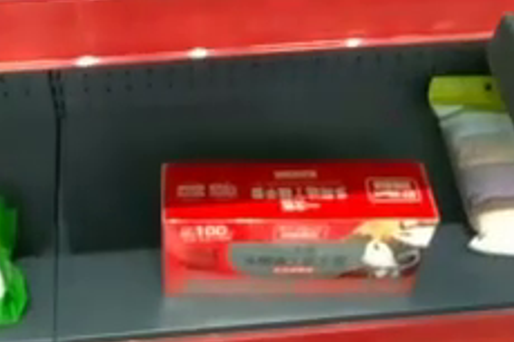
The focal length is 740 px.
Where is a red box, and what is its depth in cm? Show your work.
Pixel: (278, 226)
Edges: (164, 228), (434, 226)
Span in pixels = sqrt((434 - 164)^2 + (228 - 226)^2) = 270 px
Actual span ≈ 23.4 cm
Distance = focal length * actual span / span in pixels = 740 * 23.4 / 270 = 64.1 cm
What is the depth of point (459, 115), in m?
0.84
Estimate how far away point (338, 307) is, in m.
0.70
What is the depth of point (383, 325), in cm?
69.4
